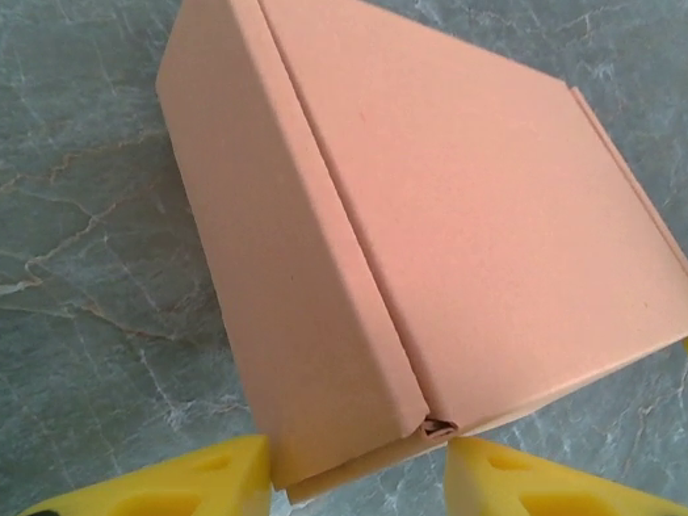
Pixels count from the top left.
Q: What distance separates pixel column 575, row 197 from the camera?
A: 146mm
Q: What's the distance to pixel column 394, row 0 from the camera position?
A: 205mm
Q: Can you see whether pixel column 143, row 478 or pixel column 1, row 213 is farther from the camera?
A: pixel column 1, row 213
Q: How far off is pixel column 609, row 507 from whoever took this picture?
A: 65mm
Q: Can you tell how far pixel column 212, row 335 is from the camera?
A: 143mm
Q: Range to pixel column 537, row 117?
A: 158mm
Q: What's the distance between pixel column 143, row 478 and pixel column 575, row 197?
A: 129mm
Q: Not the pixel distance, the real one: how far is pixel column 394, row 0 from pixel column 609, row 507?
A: 194mm
